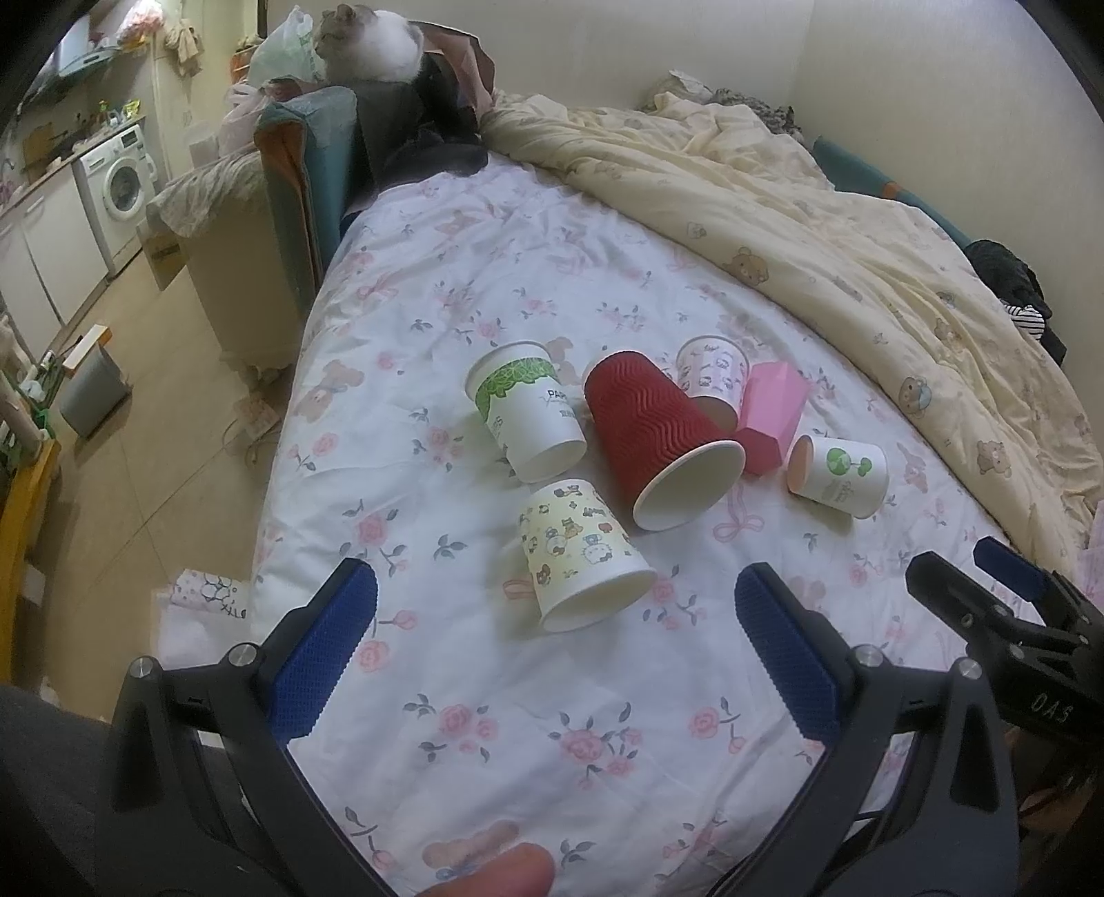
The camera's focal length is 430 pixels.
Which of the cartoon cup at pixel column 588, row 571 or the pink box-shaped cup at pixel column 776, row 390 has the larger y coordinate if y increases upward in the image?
the pink box-shaped cup
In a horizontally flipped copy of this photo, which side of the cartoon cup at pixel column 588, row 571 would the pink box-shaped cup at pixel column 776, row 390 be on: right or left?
left
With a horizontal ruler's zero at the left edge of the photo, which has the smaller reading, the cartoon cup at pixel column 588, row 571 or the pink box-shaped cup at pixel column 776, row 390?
the cartoon cup
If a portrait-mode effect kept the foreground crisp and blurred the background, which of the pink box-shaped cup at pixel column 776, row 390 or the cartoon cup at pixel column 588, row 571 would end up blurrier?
the pink box-shaped cup
